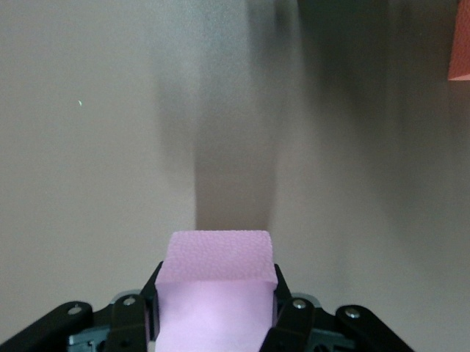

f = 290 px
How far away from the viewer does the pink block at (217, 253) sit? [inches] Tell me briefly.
Somewhere near 5.7in.
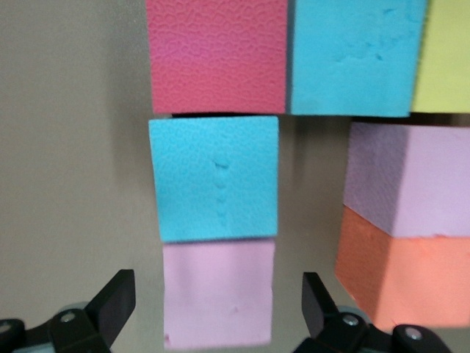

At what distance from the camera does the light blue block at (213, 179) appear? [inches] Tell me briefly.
5.3in or so.
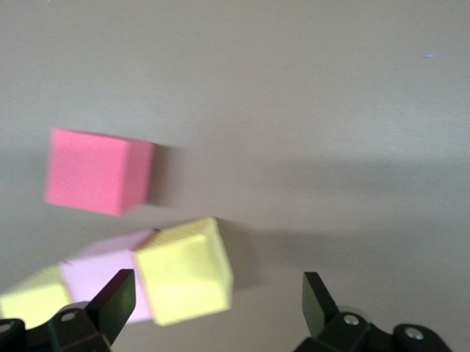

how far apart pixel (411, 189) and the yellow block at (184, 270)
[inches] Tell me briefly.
I'd say 8.8in.
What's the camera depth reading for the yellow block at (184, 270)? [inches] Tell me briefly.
Somewhere near 8.9in.
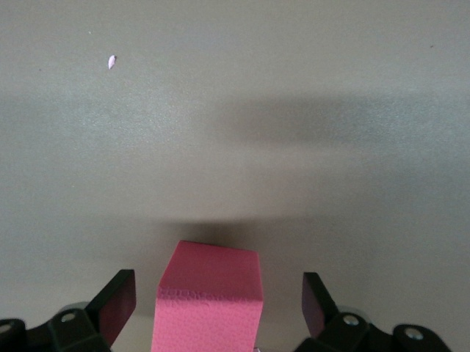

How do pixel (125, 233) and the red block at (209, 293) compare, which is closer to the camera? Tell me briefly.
The red block at (209, 293), by the look of it.
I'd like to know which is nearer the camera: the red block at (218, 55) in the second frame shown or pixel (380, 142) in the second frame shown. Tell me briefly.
The red block at (218, 55) in the second frame shown, by the look of it.
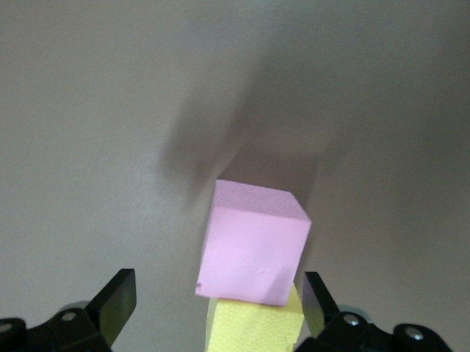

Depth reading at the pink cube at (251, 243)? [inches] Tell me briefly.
That's 6.8in.
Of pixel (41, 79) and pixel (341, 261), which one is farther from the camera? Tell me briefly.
Pixel (341, 261) is deeper.
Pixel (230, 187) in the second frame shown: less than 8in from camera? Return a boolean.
true
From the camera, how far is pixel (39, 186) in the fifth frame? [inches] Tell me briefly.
Estimated at 8.6in.
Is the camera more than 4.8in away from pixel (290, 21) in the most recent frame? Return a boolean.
true
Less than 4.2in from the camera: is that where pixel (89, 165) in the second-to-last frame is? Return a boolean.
false
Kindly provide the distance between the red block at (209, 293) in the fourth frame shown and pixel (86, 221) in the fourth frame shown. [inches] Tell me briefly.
4.5in
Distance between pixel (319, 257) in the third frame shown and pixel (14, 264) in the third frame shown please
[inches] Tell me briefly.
Somewhere around 12.4in.
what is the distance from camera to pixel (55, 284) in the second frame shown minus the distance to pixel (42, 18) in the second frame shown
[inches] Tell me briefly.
1.6in farther.
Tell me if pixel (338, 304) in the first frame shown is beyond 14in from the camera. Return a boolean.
false
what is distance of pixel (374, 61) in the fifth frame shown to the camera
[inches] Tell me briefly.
Roughly 8.1in.
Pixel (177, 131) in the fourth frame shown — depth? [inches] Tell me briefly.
Approximately 7.8in.
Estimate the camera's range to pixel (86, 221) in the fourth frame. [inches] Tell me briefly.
I'd say 8.3in.
